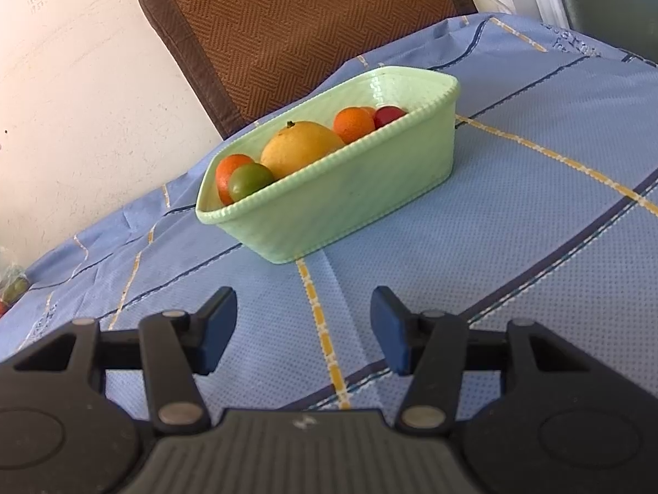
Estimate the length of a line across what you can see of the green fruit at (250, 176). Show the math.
Physical size ≈ 2.6 cm
Opposite edges: (228, 189), (267, 168)
Apparent size = sqrt((267 - 228)^2 + (189 - 168)^2) = 44 px
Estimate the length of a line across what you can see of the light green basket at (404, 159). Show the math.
Physical size ≈ 14.3 cm
Opposite edges: (217, 225), (455, 100)
Apparent size = sqrt((455 - 217)^2 + (225 - 100)^2) = 269 px
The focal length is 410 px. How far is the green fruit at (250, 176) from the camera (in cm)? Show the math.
Depth = focal length * physical size / apparent size = 410 * 2.6 / 44 = 24.2 cm
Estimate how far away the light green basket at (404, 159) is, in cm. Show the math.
Depth = focal length * physical size / apparent size = 410 * 14.3 / 269 = 21.8 cm
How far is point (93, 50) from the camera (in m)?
0.46
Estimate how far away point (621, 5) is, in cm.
30.1
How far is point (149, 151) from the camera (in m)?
0.52
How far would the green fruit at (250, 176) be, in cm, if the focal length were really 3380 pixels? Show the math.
Depth = focal length * physical size / apparent size = 3380 * 2.6 / 44 = 199.7 cm
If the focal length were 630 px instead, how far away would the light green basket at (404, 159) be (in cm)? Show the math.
Depth = focal length * physical size / apparent size = 630 * 14.3 / 269 = 33.5 cm
